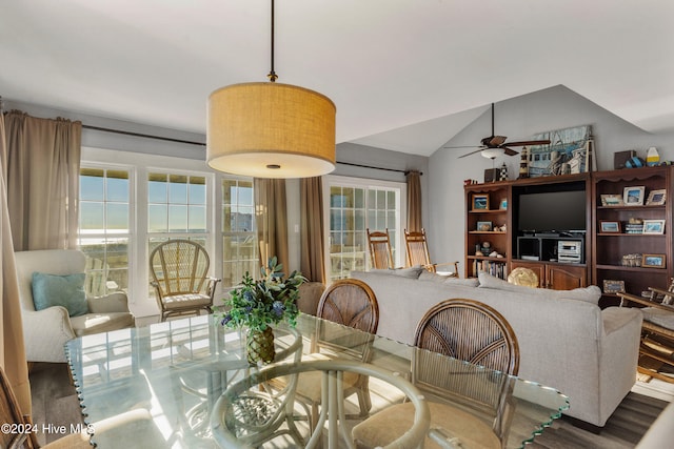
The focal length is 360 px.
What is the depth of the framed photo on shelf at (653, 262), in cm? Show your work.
Edge pixels: (641, 261), (665, 261)
Real size ≈ 29.6 cm
Size in the image = 665 − 641 = 24 px
Distance = focal length × real size ÷ size in the image = 360 × 29.6 ÷ 24 = 444.0 cm
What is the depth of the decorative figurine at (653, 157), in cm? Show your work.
Edge pixels: (653, 146), (653, 166)
Real size ≈ 23.9 cm
Size in the image = 166 − 146 = 20 px
Distance = focal length × real size ÷ size in the image = 360 × 23.9 ÷ 20 = 430.2 cm
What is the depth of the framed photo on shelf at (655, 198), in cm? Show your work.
Edge pixels: (646, 199), (666, 199)
Real size ≈ 24.0 cm
Size in the image = 666 − 646 = 20 px
Distance = focal length × real size ÷ size in the image = 360 × 24.0 ÷ 20 = 432.0 cm
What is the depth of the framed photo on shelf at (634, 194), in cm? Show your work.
Edge pixels: (622, 196), (645, 196)
Real size ≈ 28.3 cm
Size in the image = 645 − 622 = 23 px
Distance = focal length × real size ÷ size in the image = 360 × 28.3 ÷ 23 = 443.0 cm
